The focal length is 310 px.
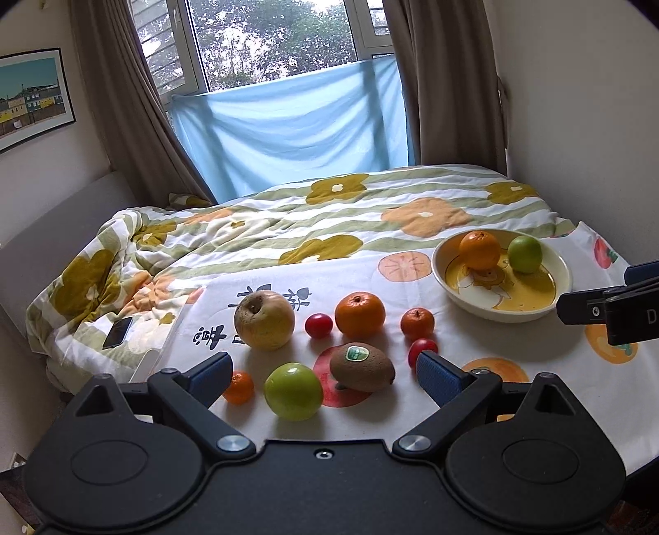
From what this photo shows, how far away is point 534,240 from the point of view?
351mm

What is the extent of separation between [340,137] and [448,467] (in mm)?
1731

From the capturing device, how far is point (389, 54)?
49.81 inches

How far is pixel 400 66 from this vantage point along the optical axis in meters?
1.21

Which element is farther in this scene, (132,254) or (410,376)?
(132,254)

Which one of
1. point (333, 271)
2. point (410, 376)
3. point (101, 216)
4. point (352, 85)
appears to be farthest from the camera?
point (352, 85)

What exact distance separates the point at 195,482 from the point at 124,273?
114.2 cm

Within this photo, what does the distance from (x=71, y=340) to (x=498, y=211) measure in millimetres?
1470

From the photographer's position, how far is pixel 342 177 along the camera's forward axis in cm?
133.2

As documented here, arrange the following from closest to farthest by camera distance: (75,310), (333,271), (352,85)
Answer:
(333,271) → (75,310) → (352,85)

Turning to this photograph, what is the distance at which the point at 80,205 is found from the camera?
1.11m

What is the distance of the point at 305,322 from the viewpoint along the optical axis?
36.4cm

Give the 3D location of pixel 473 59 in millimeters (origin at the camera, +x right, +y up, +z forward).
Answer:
(734, 1109, 1066)

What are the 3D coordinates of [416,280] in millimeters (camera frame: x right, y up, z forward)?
(129, 8, 419)

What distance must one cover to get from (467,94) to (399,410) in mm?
1576

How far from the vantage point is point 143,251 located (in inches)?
42.09

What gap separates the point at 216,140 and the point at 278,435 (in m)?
1.73

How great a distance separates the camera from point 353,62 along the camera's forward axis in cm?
130.5

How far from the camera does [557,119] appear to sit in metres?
0.79

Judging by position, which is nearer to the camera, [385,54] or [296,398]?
[296,398]

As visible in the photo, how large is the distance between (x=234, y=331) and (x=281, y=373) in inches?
6.39

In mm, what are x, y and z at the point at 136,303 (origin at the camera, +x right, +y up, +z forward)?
(-638, -60, 906)

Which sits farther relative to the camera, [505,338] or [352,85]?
[352,85]
